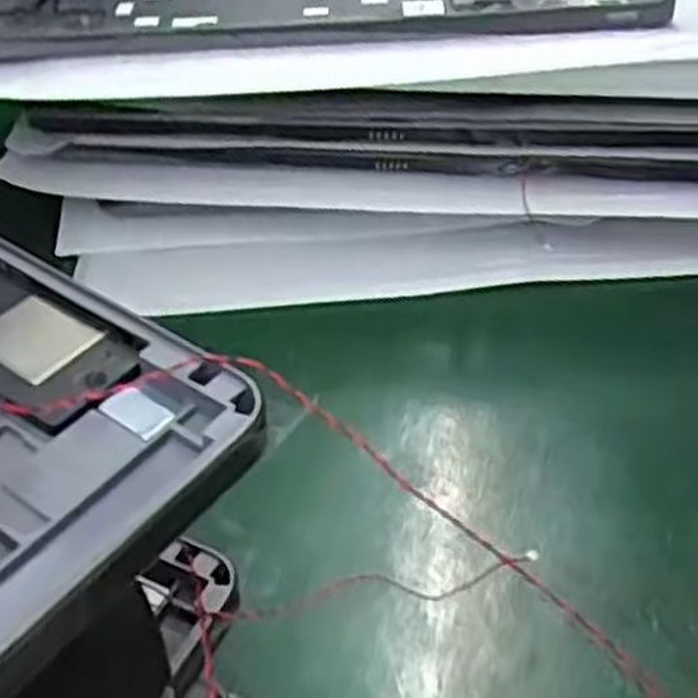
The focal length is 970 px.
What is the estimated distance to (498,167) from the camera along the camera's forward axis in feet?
1.055

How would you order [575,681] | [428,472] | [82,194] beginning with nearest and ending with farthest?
[575,681], [428,472], [82,194]

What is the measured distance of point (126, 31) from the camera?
1.045ft

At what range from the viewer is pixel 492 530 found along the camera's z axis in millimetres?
252

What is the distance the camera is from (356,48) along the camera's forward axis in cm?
31.2

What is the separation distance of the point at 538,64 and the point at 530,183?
0.039 metres

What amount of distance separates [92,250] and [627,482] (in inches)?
8.07

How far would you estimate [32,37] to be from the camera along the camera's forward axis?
0.322 meters

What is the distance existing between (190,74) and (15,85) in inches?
2.17

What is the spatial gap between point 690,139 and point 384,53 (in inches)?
3.99

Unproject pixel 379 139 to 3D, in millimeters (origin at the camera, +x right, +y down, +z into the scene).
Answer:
(10, -70, 320)

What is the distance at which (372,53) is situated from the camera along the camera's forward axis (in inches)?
12.29

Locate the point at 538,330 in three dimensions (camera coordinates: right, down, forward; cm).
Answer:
(6.4, -0.6, 33.0)

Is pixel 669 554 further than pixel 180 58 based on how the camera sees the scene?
No

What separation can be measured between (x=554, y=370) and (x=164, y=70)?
0.539ft

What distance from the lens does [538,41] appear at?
12.15 inches

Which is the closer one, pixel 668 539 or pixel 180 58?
pixel 668 539

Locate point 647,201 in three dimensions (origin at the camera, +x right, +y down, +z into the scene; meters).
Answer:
(0.098, -0.049, 0.318)

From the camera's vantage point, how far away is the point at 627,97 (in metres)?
0.306

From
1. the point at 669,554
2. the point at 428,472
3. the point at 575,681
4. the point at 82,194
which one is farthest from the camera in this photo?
the point at 82,194

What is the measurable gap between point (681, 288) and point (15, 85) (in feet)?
0.747

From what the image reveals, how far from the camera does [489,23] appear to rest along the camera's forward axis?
306 mm
